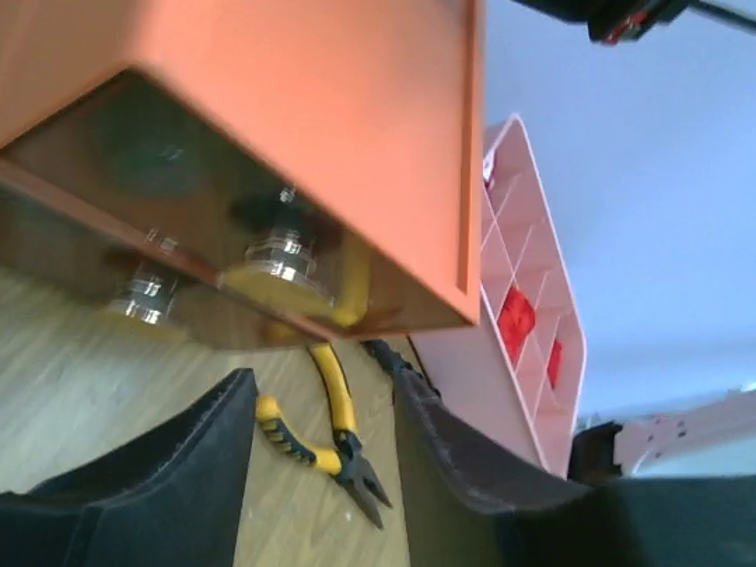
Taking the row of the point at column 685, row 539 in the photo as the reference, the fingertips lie above it.
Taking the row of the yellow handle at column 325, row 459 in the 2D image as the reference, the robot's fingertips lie above it.
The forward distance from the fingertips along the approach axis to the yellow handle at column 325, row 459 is 68mm.
